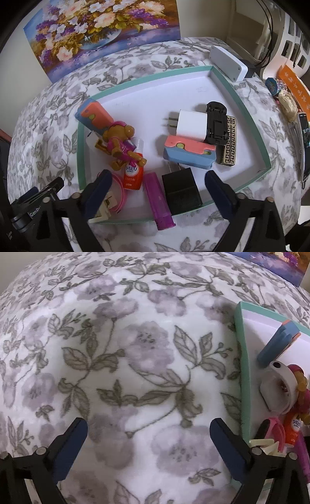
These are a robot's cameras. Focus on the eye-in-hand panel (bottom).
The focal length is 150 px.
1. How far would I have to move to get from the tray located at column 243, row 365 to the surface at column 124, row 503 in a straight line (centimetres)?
Roughly 20.6 cm in a straight line.
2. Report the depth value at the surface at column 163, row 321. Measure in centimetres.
Around 19.0 cm.
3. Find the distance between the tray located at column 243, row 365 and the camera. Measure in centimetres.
15.2 cm from the camera.
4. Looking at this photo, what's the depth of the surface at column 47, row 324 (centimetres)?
I'd say 20.1 cm.
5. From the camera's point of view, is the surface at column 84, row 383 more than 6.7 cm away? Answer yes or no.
yes
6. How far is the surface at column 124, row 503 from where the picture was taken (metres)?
Roughly 0.122 m.
